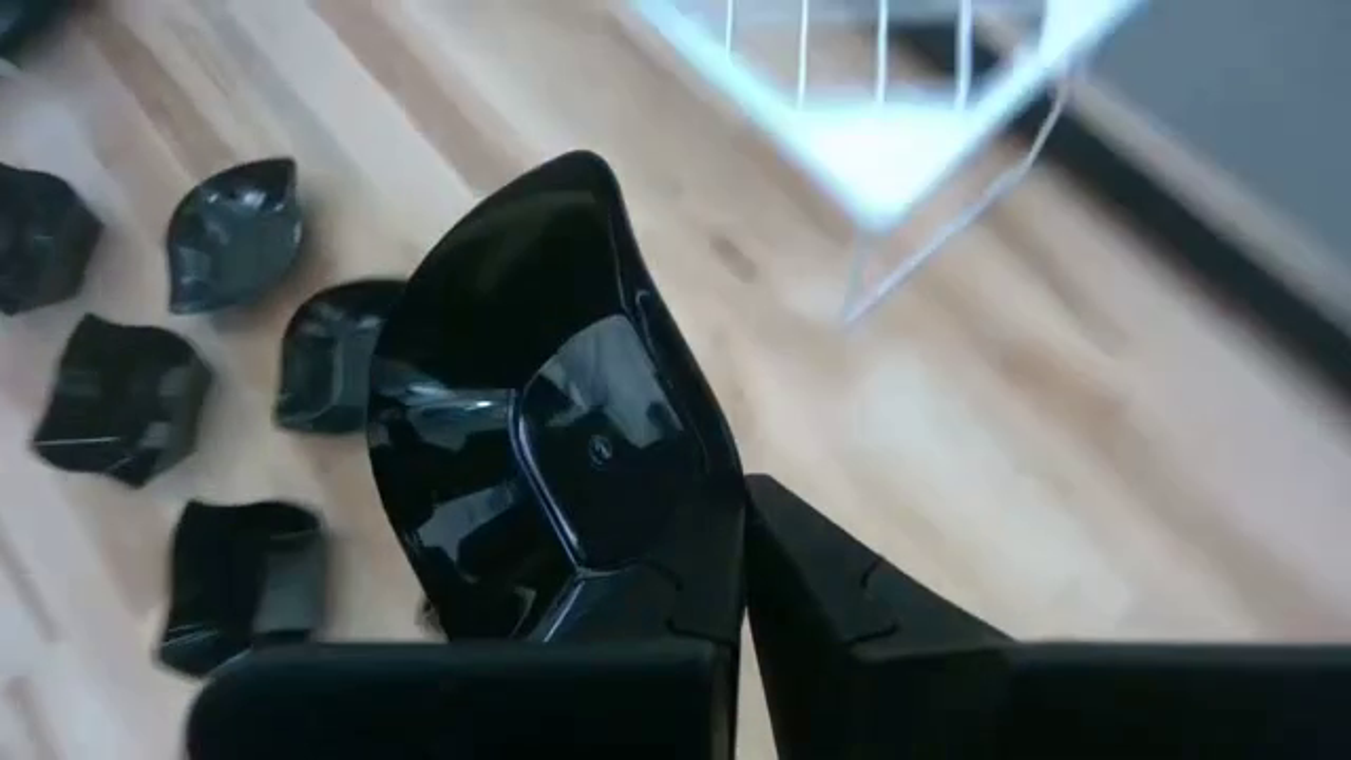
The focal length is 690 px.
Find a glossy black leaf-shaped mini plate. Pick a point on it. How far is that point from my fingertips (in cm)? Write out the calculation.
Where the fingertips would meet: at (743, 498), depth ≈ 10.9 cm
Glossy black leaf-shaped mini plate: at (237, 229), depth ≈ 39.7 cm
Forward = object depth - fingertip depth = 39.7 - 10.9 = 28.8 cm
Right of the fingertips ≈ -26.7 cm
Down from the fingertips ≈ -10.8 cm
Straight-line distance = √(forward² + right² + down²) = √(28.8² + (-26.7)² + (-10.8)²) = 40.7 cm
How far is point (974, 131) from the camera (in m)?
0.212
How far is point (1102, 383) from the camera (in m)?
0.329
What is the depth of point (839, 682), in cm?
6.2
